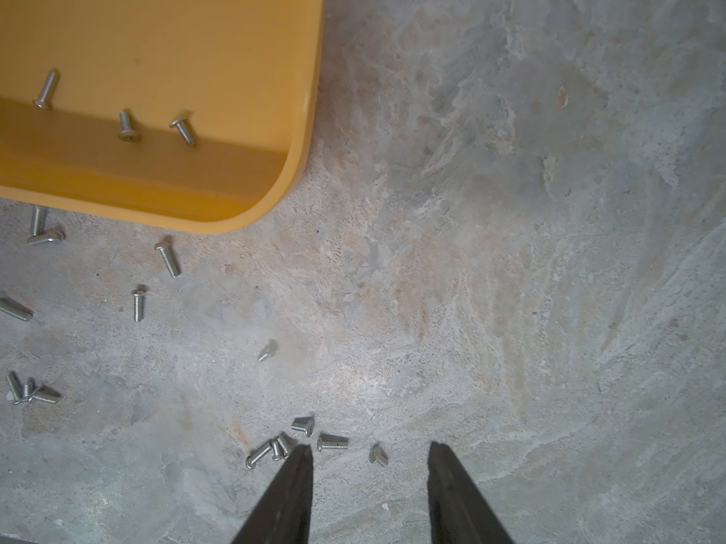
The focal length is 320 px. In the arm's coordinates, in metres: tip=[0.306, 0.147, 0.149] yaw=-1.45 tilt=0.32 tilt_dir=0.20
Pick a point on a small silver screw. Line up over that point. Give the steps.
Small silver screw: at (164, 247)
Spot straight below the gripper: (377, 321)
Gap right in the picture ≈ -0.147 m
Gap up in the picture ≈ 0.050 m
Picture right, in the arm's axes = (cos(yaw), sin(yaw)) = (cos(-1.45), sin(-1.45)) = (0.121, -0.993)
Picture up, in the arm's axes = (-sin(yaw), cos(yaw)) = (0.993, 0.121)
Move = gap right × picture right + gap up × picture up = -0.147 × (0.121, -0.993) + 0.050 × (0.993, 0.121) = (0.032, 0.152) m
Target = tip + move = (0.306, 0.147) + (0.032, 0.152) = (0.338, 0.299) m
Length of the move = √(0.032² + 0.152²) = 0.155 m
Lined up already (within 0.02 m)? 0.155 ≥ 0.02, so no
